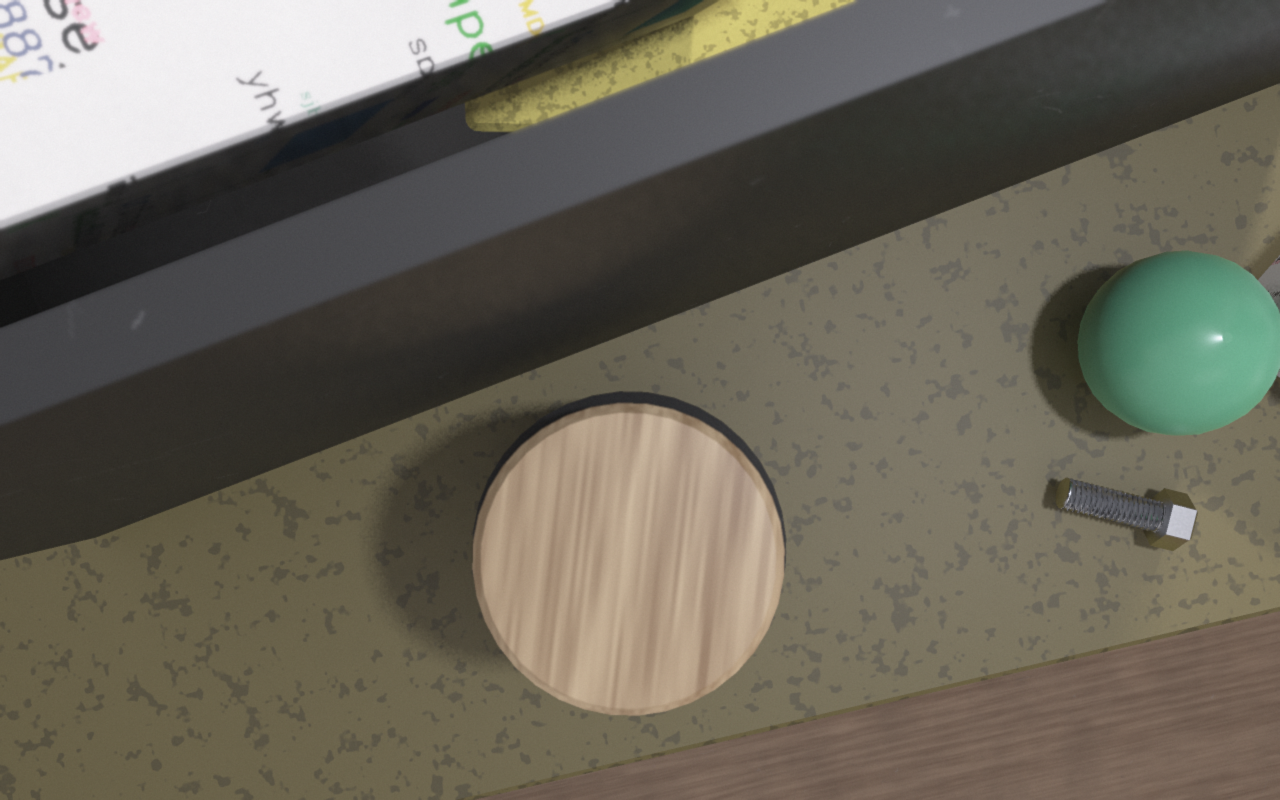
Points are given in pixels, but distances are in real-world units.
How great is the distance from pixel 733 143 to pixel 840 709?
25.7cm

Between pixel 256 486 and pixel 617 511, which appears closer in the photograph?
pixel 617 511

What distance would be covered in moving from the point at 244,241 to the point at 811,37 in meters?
0.065

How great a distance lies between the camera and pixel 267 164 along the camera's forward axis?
0.598 feet

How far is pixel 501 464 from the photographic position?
0.802 ft

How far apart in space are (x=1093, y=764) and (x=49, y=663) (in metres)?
1.201

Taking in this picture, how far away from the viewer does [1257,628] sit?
1.248 meters

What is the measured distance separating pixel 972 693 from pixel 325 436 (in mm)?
1117

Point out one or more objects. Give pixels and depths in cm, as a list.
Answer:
- bolt [1151,515]: 32.4 cm
- jar [628,553]: 22.5 cm

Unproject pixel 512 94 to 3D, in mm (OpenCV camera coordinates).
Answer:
(-30, -72, 254)

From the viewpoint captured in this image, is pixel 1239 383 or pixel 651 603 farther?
pixel 1239 383

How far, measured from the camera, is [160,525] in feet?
1.102

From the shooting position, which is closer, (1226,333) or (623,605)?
(623,605)

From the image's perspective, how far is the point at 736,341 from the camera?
0.336 metres

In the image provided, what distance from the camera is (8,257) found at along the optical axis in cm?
16.0

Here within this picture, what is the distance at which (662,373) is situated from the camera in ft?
1.103

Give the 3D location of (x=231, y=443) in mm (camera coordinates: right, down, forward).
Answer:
(-83, 9, 219)

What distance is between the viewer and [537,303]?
7.27 inches
